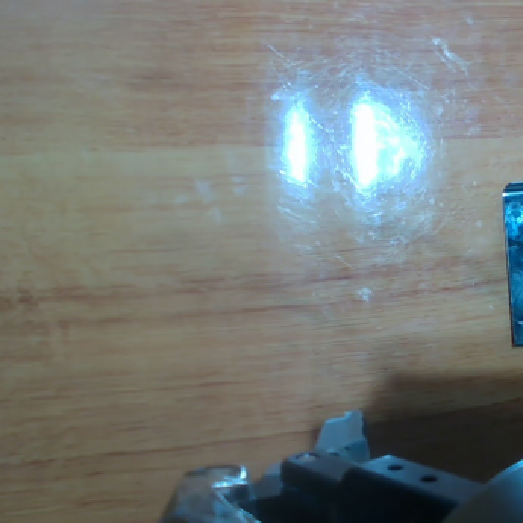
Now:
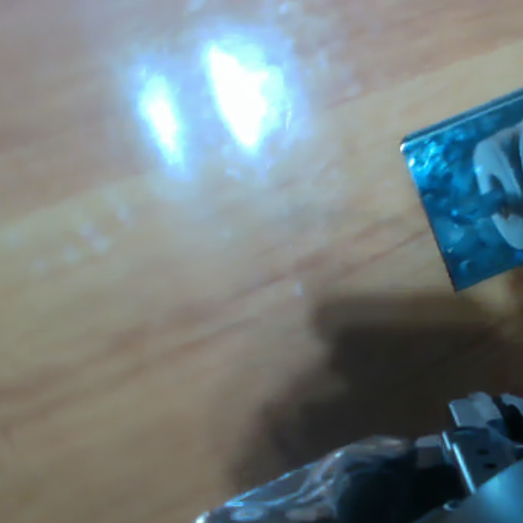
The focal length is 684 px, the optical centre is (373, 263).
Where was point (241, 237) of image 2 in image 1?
[330, 229]
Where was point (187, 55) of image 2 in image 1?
[337, 55]
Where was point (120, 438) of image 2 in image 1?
[160, 376]
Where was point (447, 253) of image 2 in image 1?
[516, 307]
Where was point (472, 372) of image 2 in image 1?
[504, 432]
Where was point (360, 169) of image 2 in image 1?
[458, 202]
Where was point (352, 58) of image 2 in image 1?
[483, 100]
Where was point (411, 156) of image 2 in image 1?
[509, 206]
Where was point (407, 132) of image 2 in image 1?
[512, 181]
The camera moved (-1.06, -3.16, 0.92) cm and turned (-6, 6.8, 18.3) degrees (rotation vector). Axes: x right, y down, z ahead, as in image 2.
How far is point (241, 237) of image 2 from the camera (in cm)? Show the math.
Match in image 1: (330, 229)
Lens distortion: small
Without the rotation = (330, 229) rotated by (6, -6.8, -18.3) degrees = (228, 185)
Shift in y = 185 - 237 = -52 px
Pixels from centre = 185 - 263 = -78 px
Depth = (focal length * move down - pixels from centre * move ahead) / shift = (684 * (-3.16) - (-78) * 0.92) / (-52) = (-2161.44 - (-71.76)) / (-52) = -2089.68 / (-52) = 40.2 cm
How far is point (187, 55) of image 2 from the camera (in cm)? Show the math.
Match in image 1: (337, 55)
Lens distortion: small
Without the rotation = (337, 55) rotated by (6, -6.8, -18.3) degrees = (174, 7)
Shift in y = 7 - 55 = -48 px
Pixels from centre = 7 - 263 = -256 px
Depth = (focal length * move down - pixels from centre * move ahead) / shift = (684 * (-3.16) - (-256) * 0.92) / (-48) = (-2161.44 - (-235.52)) / (-48) = -1925.92 / (-48) = 40.1 cm
